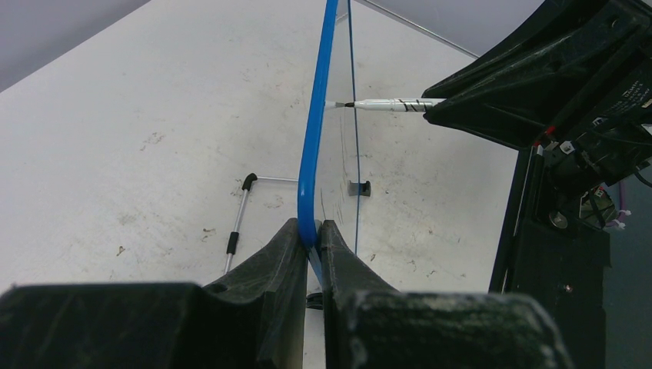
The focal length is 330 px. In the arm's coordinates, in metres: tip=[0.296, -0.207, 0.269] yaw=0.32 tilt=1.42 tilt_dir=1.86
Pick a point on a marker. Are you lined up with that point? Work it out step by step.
Marker: pixel (410, 105)
Going straight down, the gripper lands at: (275, 320)
Offset right in the picture ≈ 0.073 m
Offset up in the picture ≈ 0.114 m
Picture right, in the arm's axes = (cos(yaw), sin(yaw)) = (cos(0.32), sin(0.32)) = (0.949, 0.315)
Picture up, in the arm's axes = (-sin(yaw), cos(yaw)) = (-0.315, 0.949)
Move = offset right × picture right + offset up × picture up = 0.073 × (0.949, 0.315) + 0.114 × (-0.315, 0.949) = (0.033, 0.131) m
Target = tip + move = (0.296, -0.207) + (0.033, 0.131) = (0.329, -0.076) m
Length of the move = √(0.033² + 0.131²) = 0.135 m
Lined up (within 0.02 m)? 0.135 ≥ 0.02, so no
